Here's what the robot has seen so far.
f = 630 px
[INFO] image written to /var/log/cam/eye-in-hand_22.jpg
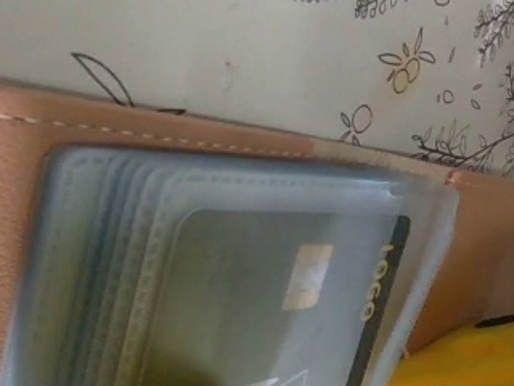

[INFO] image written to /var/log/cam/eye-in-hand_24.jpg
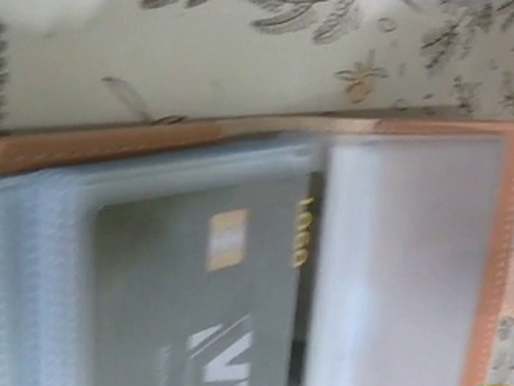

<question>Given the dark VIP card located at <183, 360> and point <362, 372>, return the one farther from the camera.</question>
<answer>point <362, 372></answer>
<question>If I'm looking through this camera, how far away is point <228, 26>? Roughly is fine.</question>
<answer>about 0.12m</answer>
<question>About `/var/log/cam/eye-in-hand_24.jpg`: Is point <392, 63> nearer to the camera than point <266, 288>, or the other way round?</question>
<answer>point <266, 288></answer>
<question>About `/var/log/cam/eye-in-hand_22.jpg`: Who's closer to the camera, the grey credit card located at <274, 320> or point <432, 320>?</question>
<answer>the grey credit card located at <274, 320></answer>
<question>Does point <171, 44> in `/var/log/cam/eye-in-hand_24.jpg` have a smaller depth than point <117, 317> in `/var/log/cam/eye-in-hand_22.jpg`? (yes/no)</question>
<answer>no</answer>
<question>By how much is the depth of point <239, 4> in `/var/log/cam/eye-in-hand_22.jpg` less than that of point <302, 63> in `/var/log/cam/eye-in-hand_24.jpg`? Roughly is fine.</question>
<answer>0.05m</answer>
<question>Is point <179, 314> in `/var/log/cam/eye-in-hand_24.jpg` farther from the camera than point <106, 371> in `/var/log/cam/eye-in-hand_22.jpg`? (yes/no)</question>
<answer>yes</answer>
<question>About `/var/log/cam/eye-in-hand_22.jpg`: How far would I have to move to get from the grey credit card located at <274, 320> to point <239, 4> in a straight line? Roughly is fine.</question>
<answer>about 0.05m</answer>
